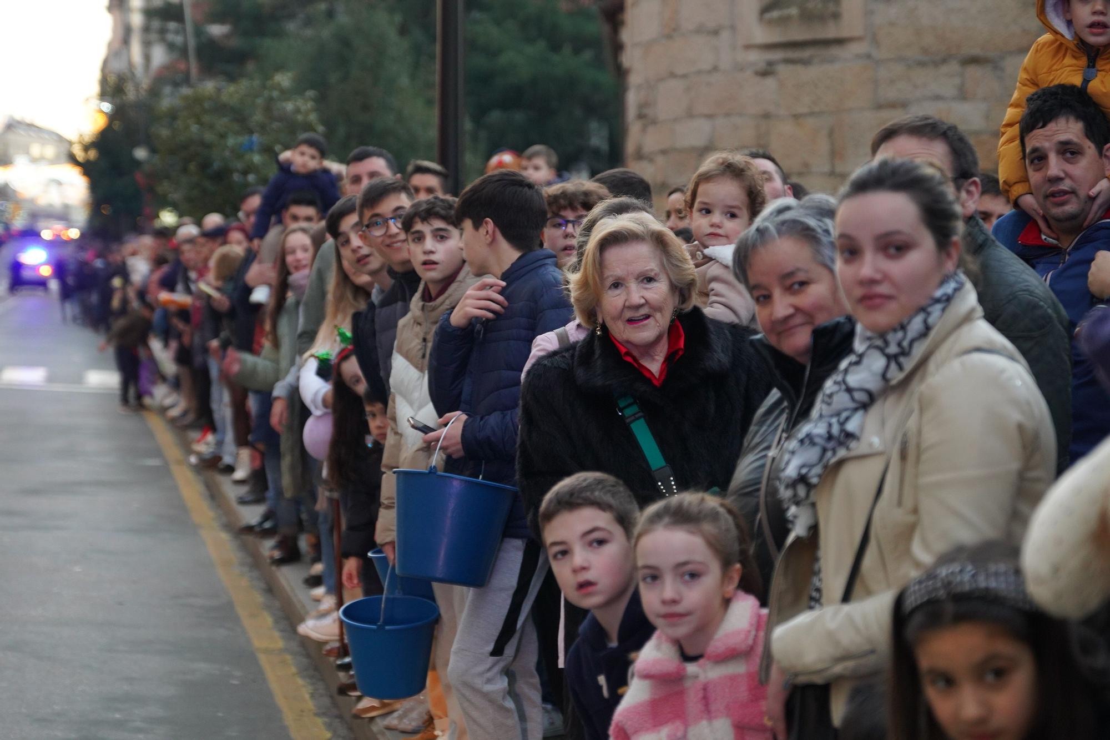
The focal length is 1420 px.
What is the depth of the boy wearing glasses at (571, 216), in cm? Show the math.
Endpoints: (603, 185), (558, 267)
Actual size ≈ 37.9 cm
Size in pixels = sqrt((603 - 558)^2 + (267 - 185)^2) = 94 px
Depth = focal length * actual size / size in pixels = 1420 * 37.9 / 94 = 572.5 cm
